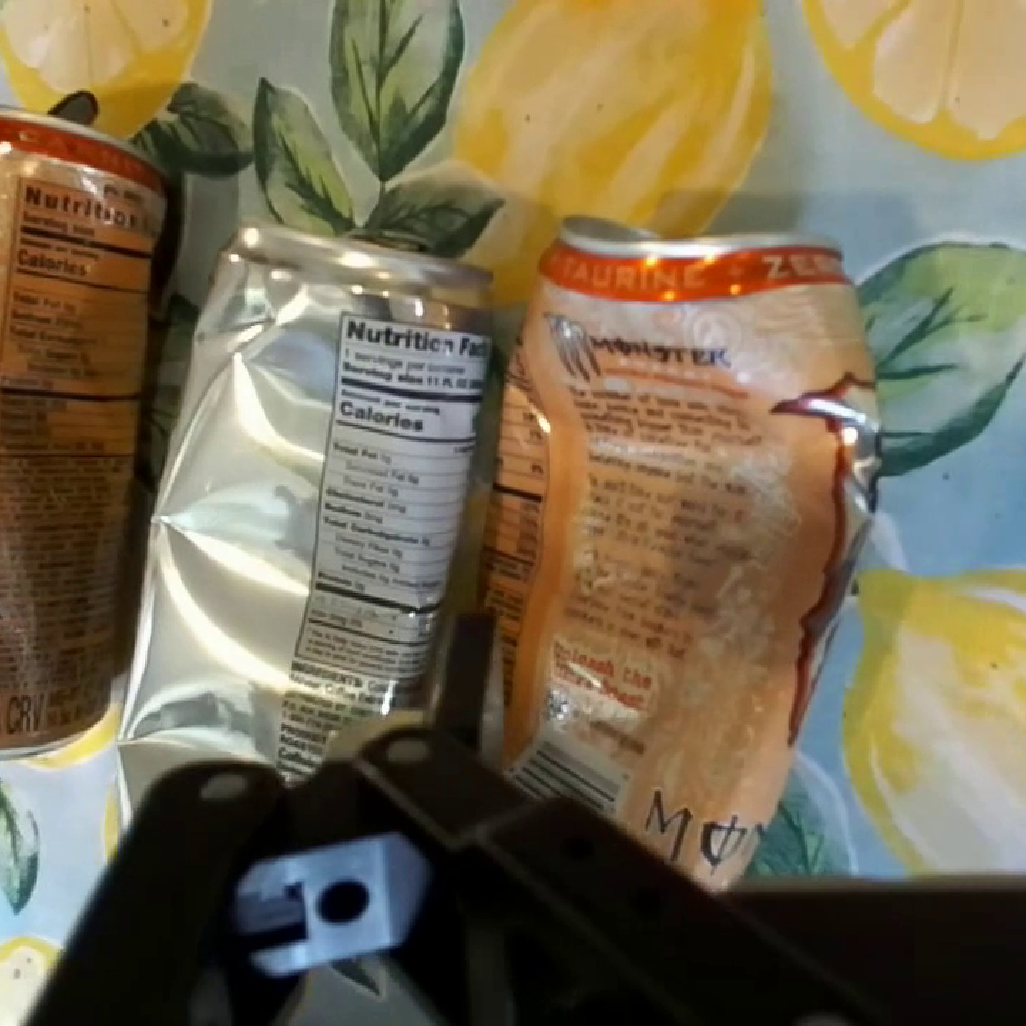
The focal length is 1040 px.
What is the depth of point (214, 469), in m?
0.22
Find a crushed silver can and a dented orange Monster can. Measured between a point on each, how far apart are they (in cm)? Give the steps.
Crushed silver can: pixel (301, 485), depth ≈ 21.3 cm
Dented orange Monster can: pixel (687, 469), depth ≈ 19.8 cm
Offset in the image plane ≈ 7.7 cm
Depth offset = 21.3 - 19.8 = 1.5 cm
Total distance = √(offset in the image plane² + depth offset²) = √(7.7² + 1.5²) = 7.8 cm
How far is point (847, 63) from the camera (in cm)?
20.9
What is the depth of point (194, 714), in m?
0.23
